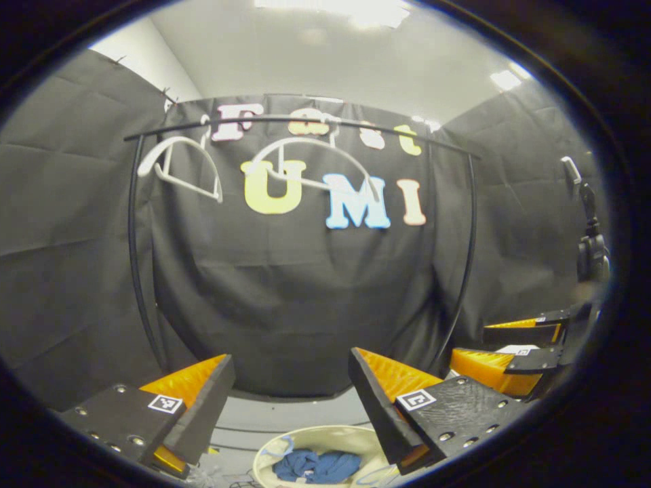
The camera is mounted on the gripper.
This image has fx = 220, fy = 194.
Along the viewing direction, how far away is pixel x=331, y=154? Use inches. Just the number. 45.1
Looking at this photo, what's the depth of the clothes rail at x=279, y=118? Use inches. Just the number. 15.2
How far from the camera would you say pixel x=431, y=301 is? Use inches. Just the number. 48.7
Could you estimate how far pixel x=291, y=377 is from the camera? Use inches. Just the number. 39.4
I want to know how far the clothes rail at x=279, y=118 is from pixel x=156, y=133. Use inches. Just the number. 12.0
So how far away from us is pixel x=129, y=337 in this picture? Use inches. Just the number. 23.5
Please verify whether the lens is less than 60 inches from pixel x=121, y=261. Return a boolean. true
